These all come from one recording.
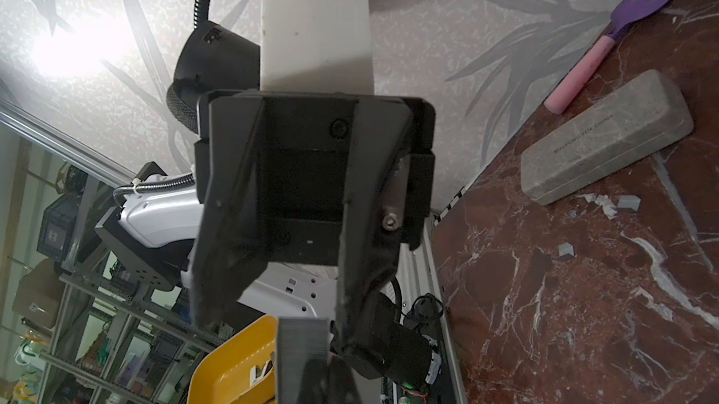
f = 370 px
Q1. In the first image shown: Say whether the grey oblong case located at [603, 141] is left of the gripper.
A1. No.

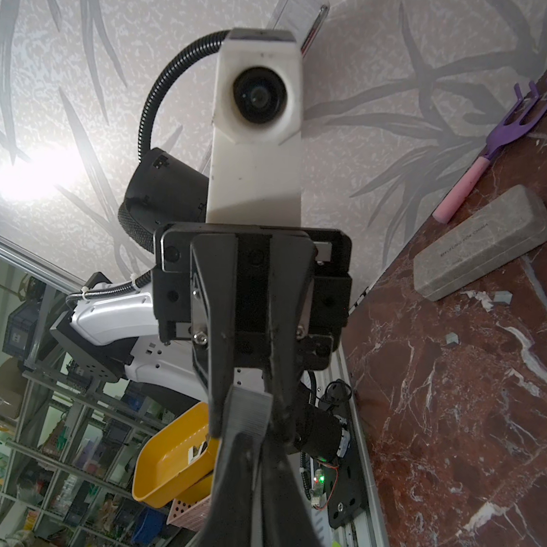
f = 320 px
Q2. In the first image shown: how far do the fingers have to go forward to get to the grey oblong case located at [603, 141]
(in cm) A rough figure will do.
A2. 28 centimeters ahead.

